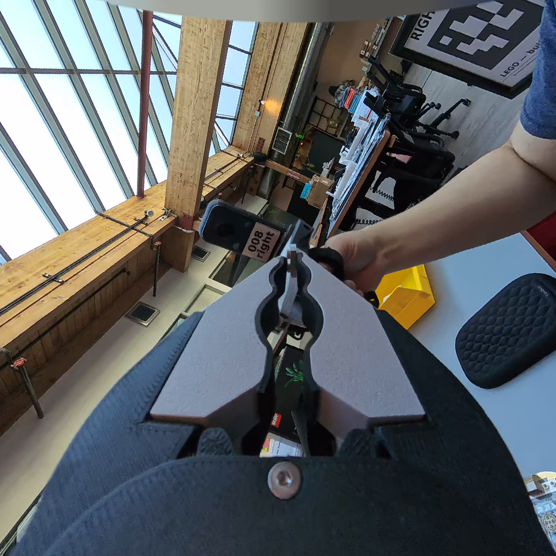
the spot at pixel <412, 433> z-depth (cm): 5.9
the spot at pixel <320, 439> depth (cm): 54.7
real distance the spot at pixel <377, 149> to the spot at pixel <320, 439> (cm): 152.6
distance between the spot at pixel <102, 43> and the spot at pixel <496, 22> (cm): 652.6
